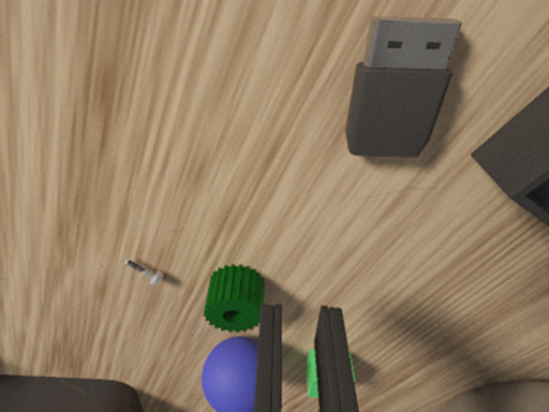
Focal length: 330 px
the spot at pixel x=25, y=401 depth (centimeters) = 21.4
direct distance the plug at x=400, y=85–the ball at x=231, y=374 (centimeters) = 14.9
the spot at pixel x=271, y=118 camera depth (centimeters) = 11.0
